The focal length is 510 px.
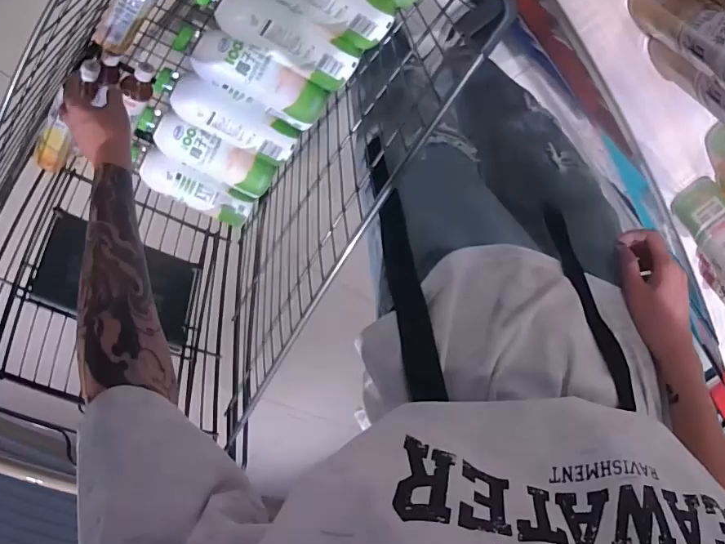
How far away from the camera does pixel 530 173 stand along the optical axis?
690 mm

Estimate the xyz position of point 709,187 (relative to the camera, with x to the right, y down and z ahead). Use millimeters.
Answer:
(492, -125, 591)

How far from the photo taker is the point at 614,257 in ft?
1.741

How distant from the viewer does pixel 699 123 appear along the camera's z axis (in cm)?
52.0

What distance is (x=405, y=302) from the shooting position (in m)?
0.465

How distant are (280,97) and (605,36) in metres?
0.453

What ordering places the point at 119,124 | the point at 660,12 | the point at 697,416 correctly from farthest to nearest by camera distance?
1. the point at 119,124
2. the point at 697,416
3. the point at 660,12

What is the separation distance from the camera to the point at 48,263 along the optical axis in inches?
25.73

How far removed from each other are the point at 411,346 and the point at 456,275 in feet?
0.254

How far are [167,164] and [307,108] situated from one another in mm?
257

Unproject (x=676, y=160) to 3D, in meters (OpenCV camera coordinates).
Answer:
(0.410, -0.151, 0.559)

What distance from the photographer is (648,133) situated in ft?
1.722

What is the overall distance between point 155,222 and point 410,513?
0.740 m

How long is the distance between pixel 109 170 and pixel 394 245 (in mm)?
308

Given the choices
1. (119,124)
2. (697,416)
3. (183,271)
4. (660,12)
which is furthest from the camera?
(183,271)

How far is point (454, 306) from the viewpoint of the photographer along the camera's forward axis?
0.439m

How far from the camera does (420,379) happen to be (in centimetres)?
41.8

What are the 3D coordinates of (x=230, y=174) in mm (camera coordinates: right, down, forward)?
(-223, -160, 812)

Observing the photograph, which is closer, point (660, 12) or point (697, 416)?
point (660, 12)

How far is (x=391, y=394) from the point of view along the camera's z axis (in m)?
0.433

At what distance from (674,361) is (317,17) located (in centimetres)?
59.4

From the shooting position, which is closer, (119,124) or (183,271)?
(119,124)
